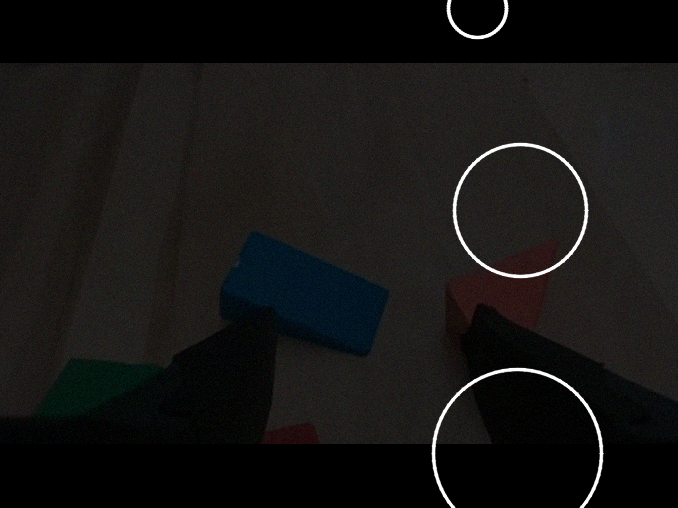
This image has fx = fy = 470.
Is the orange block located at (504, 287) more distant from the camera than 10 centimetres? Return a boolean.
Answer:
True
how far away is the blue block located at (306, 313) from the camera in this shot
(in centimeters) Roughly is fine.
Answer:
17
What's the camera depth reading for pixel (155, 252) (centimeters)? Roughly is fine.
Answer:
22
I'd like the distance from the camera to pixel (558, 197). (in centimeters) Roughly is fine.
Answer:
20
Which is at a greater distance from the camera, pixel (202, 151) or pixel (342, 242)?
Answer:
pixel (202, 151)
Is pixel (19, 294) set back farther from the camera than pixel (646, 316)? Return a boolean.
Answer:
True
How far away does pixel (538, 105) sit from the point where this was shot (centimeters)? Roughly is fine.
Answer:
24
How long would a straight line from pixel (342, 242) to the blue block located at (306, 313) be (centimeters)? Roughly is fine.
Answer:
4
